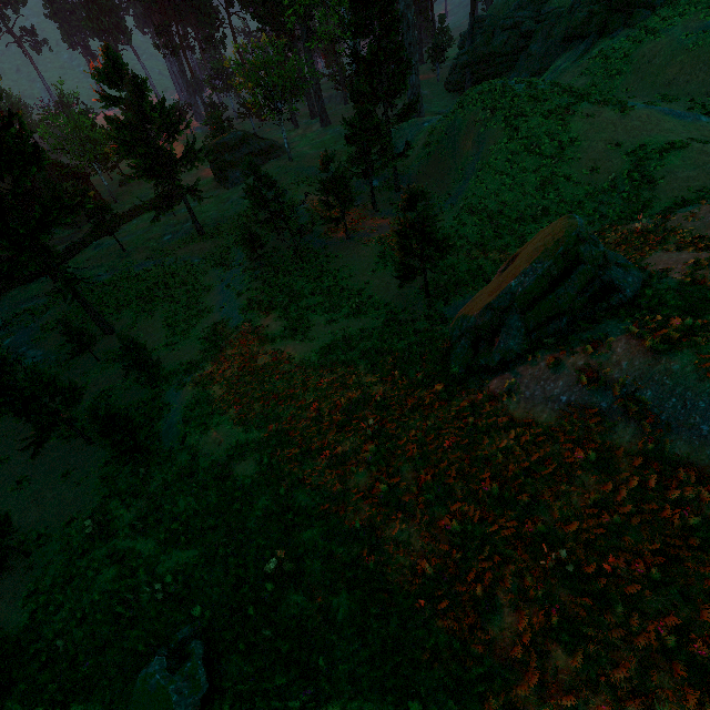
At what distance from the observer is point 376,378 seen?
14.8m

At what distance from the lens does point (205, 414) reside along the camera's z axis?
15.9 metres

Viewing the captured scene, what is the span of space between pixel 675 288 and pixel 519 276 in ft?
15.0

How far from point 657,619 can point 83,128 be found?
2347 inches

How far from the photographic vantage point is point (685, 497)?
7.40 metres

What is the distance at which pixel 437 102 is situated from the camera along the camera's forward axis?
45938 mm

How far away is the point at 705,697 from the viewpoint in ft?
17.3

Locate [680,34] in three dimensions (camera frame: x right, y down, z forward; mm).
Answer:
(20608, -20257, 22469)

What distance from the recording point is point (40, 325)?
27203 mm

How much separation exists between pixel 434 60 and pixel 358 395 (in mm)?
58452

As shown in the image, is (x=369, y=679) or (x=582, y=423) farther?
(x=582, y=423)

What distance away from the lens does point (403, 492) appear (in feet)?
32.7

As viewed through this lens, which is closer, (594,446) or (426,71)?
(594,446)

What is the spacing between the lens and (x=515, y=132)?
23.1 m

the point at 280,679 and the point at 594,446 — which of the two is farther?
the point at 594,446

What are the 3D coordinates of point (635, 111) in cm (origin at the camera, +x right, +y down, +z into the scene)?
(1605, -1395, 2034)

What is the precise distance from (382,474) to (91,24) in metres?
93.3

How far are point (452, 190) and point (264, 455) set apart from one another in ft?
82.9

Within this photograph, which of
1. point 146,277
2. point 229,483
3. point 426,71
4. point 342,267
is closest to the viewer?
point 229,483

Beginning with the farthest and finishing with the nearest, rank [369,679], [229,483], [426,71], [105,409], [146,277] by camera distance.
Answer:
[426,71], [146,277], [105,409], [229,483], [369,679]

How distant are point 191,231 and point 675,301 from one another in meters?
37.3

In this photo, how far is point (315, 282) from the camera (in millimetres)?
23797

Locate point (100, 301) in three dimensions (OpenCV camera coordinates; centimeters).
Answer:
(-2085, -441, 2908)
